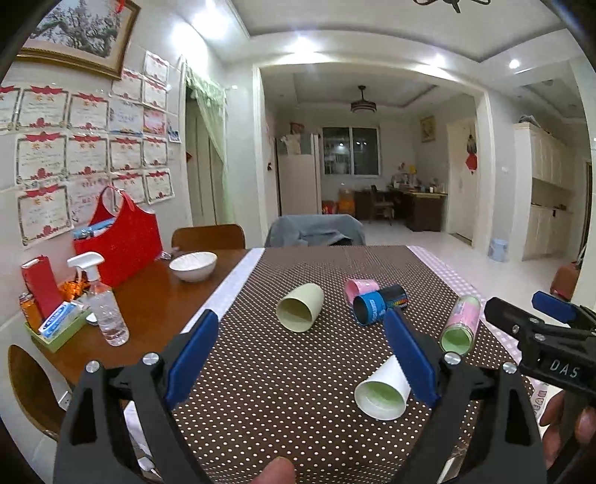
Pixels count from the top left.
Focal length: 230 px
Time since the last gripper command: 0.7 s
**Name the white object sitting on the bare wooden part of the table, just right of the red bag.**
It is a white bowl.

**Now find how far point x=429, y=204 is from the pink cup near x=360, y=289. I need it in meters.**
I get 4.01 m.

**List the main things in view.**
Paper cups, dotted tablecloth, red bag, pump bottle, white bowl, chairs, wall certificates, fridge

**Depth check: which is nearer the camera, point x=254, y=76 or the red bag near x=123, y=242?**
The red bag near x=123, y=242, by the look of it.

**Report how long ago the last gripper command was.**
0.7 s

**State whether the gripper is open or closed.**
Open

